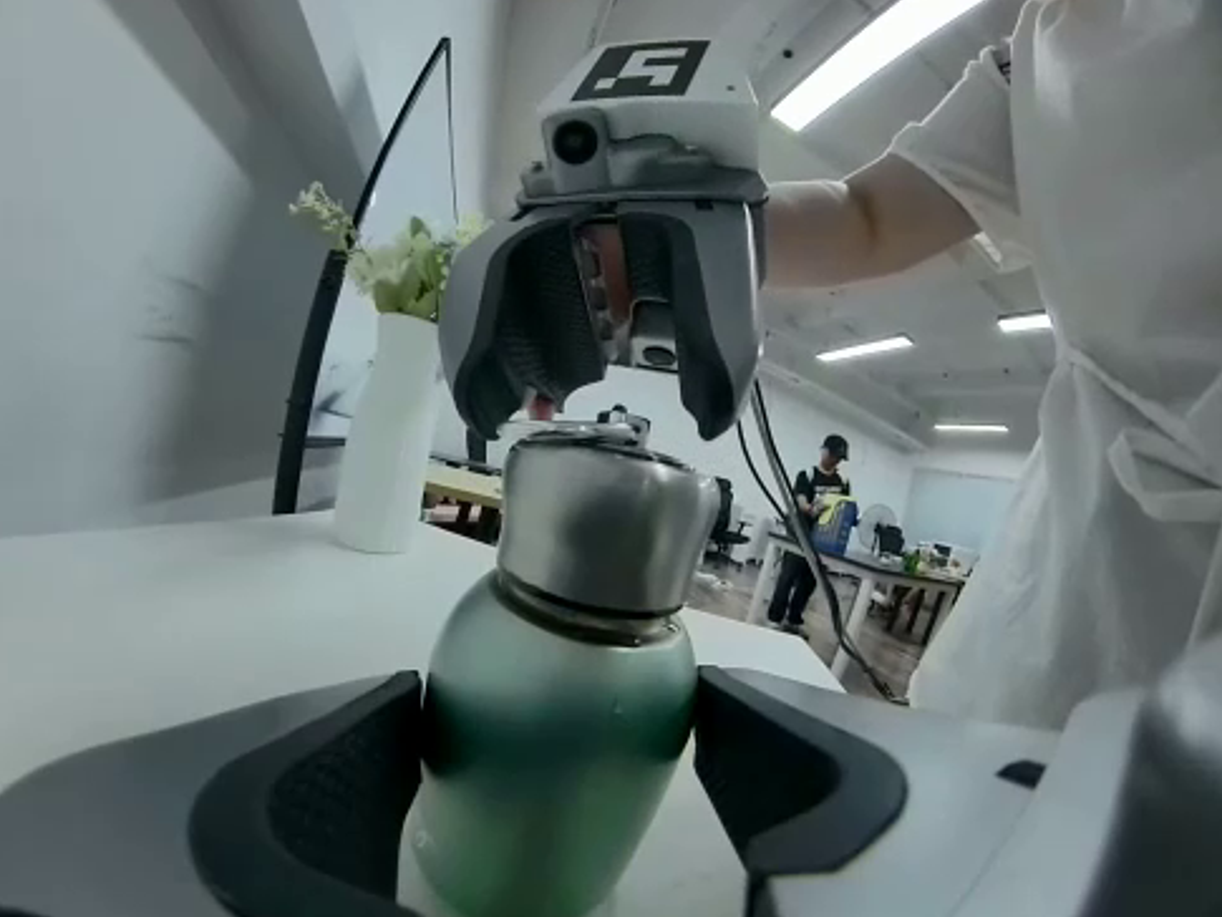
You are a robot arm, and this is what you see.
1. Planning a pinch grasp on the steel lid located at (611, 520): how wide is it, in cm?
Somewhere near 5.1 cm.
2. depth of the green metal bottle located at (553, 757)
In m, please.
Estimated at 0.077 m.
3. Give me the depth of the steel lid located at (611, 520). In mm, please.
It's roughly 84 mm from the lens.
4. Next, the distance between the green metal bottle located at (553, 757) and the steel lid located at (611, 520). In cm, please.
About 5.8 cm apart.
